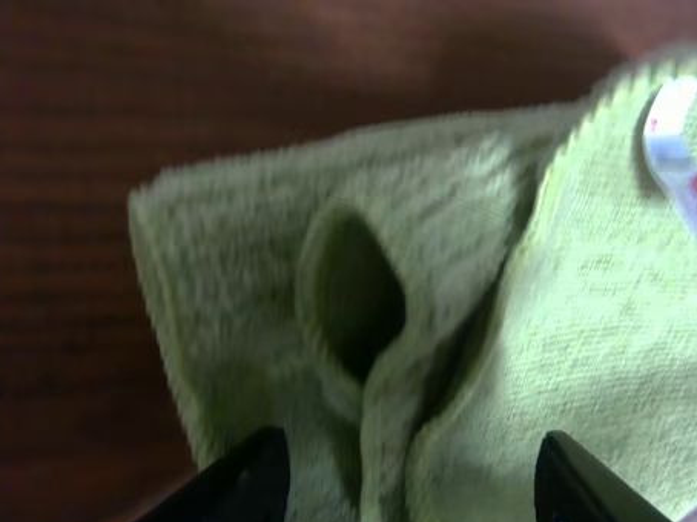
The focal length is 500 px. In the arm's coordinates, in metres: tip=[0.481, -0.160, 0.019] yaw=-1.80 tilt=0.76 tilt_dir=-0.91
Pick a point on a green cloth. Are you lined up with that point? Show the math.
Green cloth: pixel (438, 290)
Going straight down, the gripper lands at: (402, 453)
Gap right in the picture ≈ 0.000 m
Gap up in the picture ≈ 0.031 m
Picture right, in the arm's axes = (cos(yaw), sin(yaw)) = (cos(-1.80), sin(-1.80)) = (-0.227, -0.974)
Picture up, in the arm's axes = (-sin(yaw), cos(yaw)) = (0.974, -0.227)
Move = gap right × picture right + gap up × picture up = 0.000 × (-0.227, -0.974) + 0.031 × (0.974, -0.227) = (0.030, -0.007) m
New position = tip + move = (0.481, -0.160) + (0.030, -0.007) = (0.511, -0.167) m
Length of the move = √(0.030² + (-0.007)²) = 0.031 m
Lined up (within 0.02 m)? 0.031 ≥ 0.02, so no
